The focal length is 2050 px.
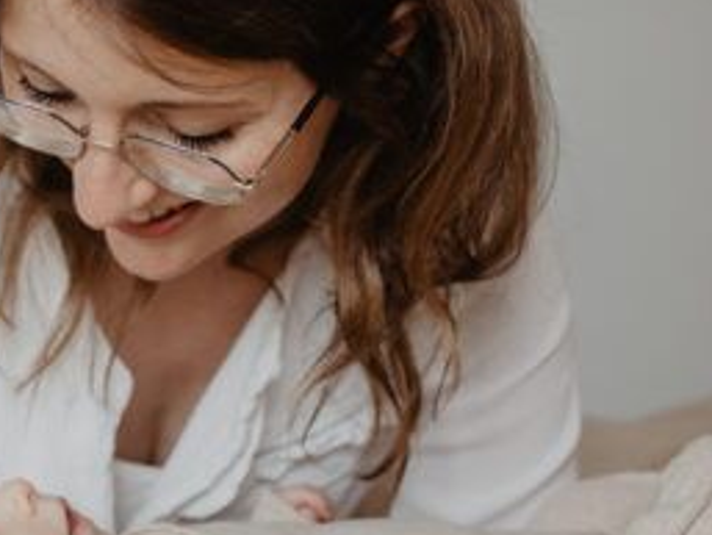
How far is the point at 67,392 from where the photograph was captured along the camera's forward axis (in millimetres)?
1595

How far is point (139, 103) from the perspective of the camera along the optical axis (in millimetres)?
1282

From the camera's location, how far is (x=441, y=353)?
1.68 meters

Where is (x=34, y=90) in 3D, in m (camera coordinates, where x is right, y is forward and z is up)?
(-0.21, 1.31, 0.12)

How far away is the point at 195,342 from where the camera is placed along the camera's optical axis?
1.68 meters

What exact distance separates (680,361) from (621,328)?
6.0 inches

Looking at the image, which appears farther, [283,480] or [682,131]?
[682,131]

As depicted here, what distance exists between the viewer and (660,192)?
4722 mm

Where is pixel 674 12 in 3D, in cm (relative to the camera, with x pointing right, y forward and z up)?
(70, 468, 57)

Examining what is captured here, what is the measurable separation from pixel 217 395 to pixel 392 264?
181 mm

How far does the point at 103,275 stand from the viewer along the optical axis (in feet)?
5.31

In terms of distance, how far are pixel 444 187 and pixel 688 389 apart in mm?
3332

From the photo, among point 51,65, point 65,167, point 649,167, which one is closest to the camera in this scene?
point 51,65

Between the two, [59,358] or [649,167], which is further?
[649,167]

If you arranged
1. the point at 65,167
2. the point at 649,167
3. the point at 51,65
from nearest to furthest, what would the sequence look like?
the point at 51,65, the point at 65,167, the point at 649,167

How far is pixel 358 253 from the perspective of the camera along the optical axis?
5.19 feet

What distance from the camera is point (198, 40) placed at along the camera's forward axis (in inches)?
49.8

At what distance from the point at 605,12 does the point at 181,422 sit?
3136 millimetres

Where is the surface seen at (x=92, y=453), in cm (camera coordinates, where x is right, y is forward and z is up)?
(-20, 158, -14)

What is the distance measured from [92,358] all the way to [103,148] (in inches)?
13.3

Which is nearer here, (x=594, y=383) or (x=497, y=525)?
(x=497, y=525)

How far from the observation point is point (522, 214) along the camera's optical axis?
159 cm

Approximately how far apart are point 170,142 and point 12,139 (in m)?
0.16
